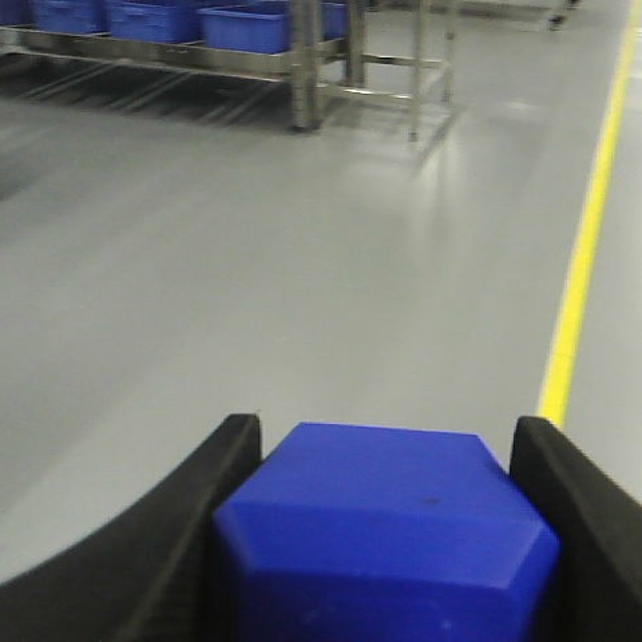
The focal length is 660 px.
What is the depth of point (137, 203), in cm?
242.2
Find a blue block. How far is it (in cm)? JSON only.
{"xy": [368, 534], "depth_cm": 9.2}
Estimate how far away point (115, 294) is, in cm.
193.7
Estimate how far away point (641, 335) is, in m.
1.817
